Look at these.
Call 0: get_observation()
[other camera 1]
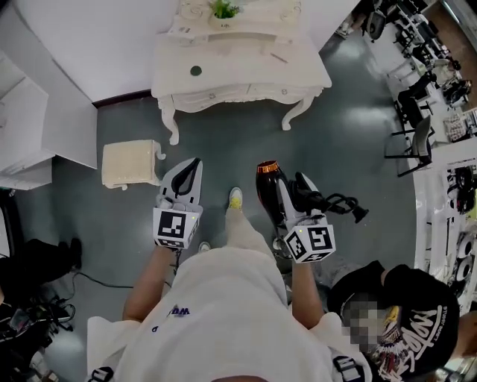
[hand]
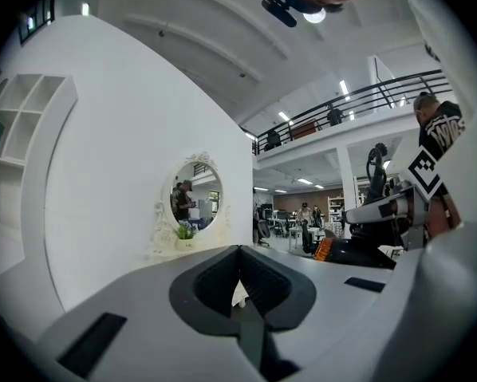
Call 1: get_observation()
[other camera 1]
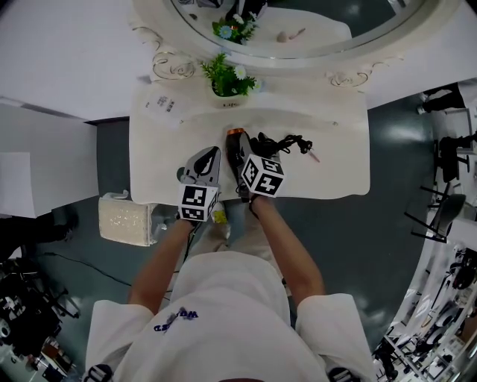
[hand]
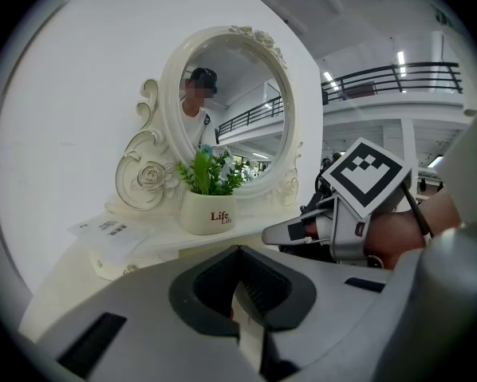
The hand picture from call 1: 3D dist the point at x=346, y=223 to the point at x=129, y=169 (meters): 0.365
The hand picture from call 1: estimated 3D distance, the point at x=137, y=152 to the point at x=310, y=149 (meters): 0.754
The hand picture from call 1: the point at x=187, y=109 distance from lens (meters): 0.268
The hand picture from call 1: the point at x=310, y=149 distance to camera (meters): 0.593
